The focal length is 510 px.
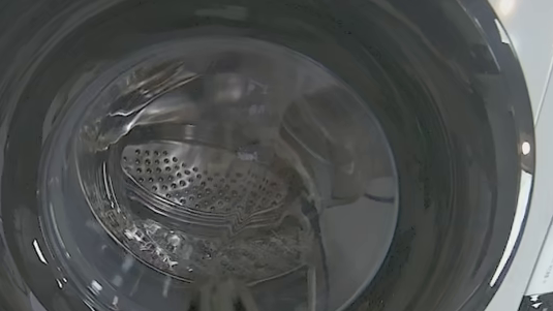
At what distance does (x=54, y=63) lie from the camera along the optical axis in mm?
341

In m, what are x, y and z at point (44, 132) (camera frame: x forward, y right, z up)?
(0.368, -0.176, 0.018)

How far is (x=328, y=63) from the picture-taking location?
0.359 meters

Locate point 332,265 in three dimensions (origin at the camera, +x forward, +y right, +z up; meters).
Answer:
(0.455, 0.050, -0.100)

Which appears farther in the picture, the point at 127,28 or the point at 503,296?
the point at 503,296

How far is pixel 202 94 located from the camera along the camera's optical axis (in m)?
0.397

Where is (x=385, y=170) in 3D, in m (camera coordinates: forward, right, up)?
(0.398, 0.082, -0.013)

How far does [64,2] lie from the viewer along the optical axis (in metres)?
0.317

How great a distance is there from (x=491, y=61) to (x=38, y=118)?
0.310m

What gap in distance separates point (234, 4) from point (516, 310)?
15.40 inches

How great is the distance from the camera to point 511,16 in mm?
356

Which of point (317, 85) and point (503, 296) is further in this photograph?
point (503, 296)

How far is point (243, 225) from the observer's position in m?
0.461

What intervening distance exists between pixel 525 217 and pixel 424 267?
0.270 feet

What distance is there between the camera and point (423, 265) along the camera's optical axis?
41.6 centimetres

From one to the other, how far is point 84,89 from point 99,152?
0.200 feet

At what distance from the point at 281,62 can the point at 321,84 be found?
0.033m

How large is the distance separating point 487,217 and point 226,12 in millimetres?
236

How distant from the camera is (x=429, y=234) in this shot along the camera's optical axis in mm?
404

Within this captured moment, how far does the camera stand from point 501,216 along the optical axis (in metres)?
0.379

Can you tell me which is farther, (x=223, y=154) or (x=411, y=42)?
(x=223, y=154)
